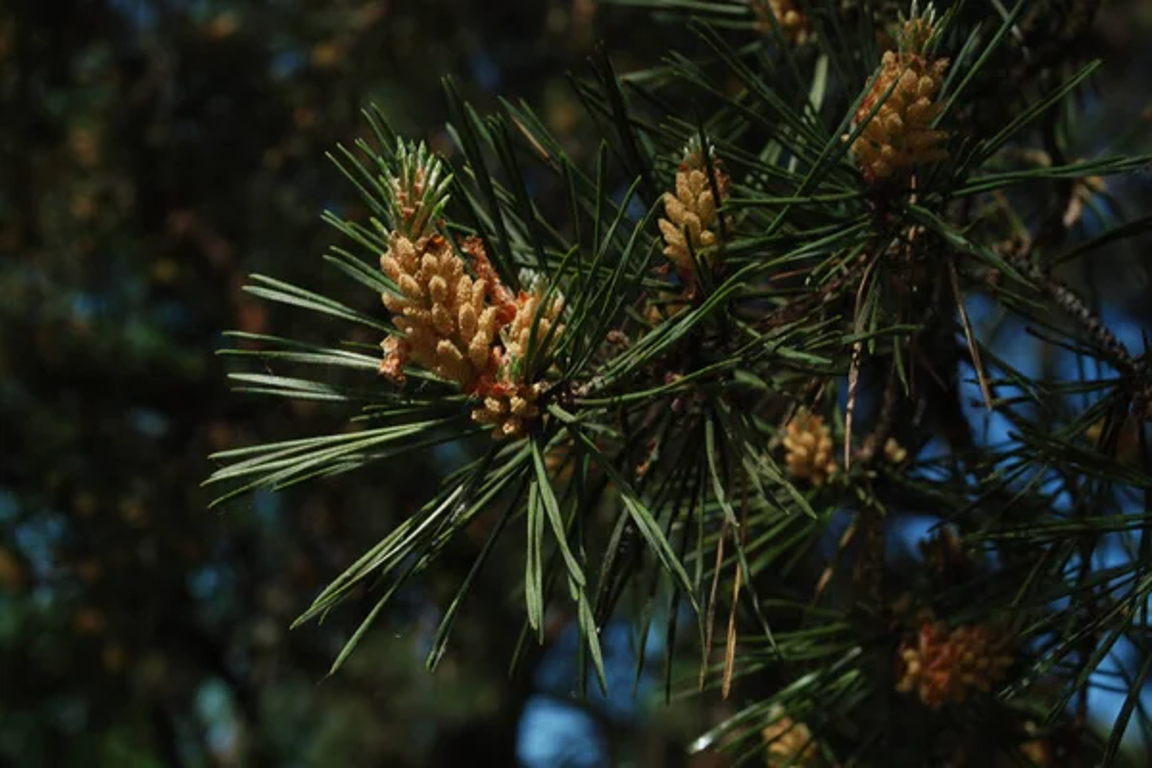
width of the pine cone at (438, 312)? 0.8 in
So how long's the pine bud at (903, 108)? 1.3 in
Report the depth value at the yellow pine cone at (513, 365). 14.2 in
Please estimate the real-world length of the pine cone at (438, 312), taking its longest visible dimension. 1.2 in
